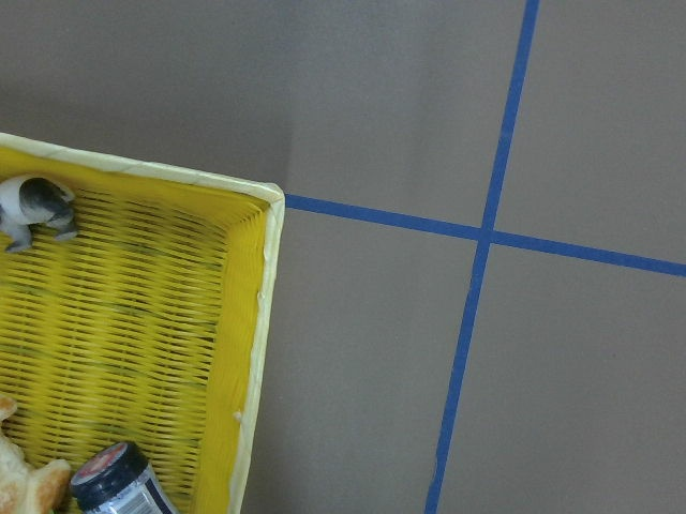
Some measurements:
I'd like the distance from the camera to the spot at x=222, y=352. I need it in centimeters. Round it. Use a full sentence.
The depth of the spot at x=222, y=352 is 35 cm.
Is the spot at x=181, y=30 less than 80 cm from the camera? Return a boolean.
True
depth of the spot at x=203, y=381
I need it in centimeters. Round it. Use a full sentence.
The depth of the spot at x=203, y=381 is 36 cm.
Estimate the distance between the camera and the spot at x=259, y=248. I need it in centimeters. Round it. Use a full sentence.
Relative to the camera, the spot at x=259, y=248 sits at a depth of 30 cm.
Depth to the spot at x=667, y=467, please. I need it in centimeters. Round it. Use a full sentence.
Seen from the camera, the spot at x=667, y=467 lies at a depth of 41 cm.
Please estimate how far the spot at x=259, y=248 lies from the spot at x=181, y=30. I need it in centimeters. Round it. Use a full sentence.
From the spot at x=259, y=248 to the spot at x=181, y=30 it is 18 cm.
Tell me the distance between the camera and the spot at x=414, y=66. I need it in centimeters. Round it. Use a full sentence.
In camera coordinates, the spot at x=414, y=66 has a depth of 37 cm.
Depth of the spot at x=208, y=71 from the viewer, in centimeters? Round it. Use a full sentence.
The camera sees the spot at x=208, y=71 at a depth of 36 cm.
